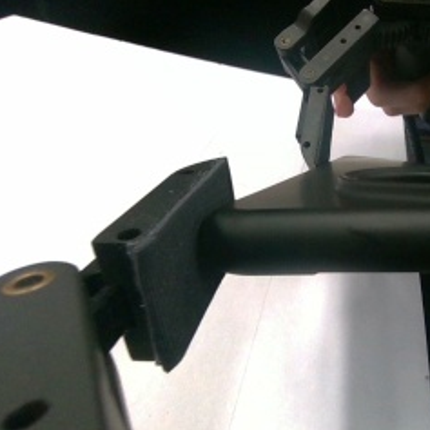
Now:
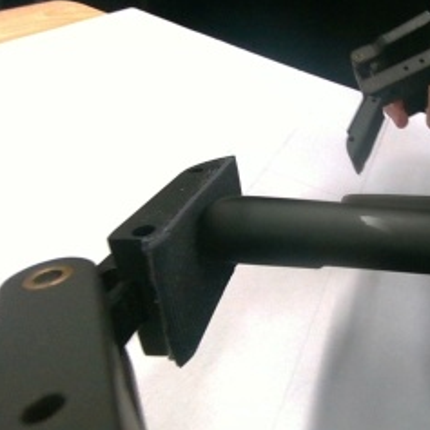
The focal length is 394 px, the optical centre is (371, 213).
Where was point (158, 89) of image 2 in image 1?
[56, 102]
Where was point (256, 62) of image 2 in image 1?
[171, 60]
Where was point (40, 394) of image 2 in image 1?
on the gripper
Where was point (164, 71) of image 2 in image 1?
[61, 81]
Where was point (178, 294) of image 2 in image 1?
on the gripper
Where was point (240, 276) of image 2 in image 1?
hidden
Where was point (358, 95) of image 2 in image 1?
[288, 82]
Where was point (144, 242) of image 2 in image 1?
on the gripper
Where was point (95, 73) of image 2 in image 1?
out of view
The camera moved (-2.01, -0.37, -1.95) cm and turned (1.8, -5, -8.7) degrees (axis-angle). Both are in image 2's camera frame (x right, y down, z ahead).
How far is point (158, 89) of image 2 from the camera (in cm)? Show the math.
Same point in image 1: (56, 102)
Lens distortion: too large to triangulate
Depth by eye ≈ 41.7 cm
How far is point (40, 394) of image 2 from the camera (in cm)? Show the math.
Same point in image 1: it moves with the camera, so can't triangulate
Depth by eye ≈ 4.6 cm
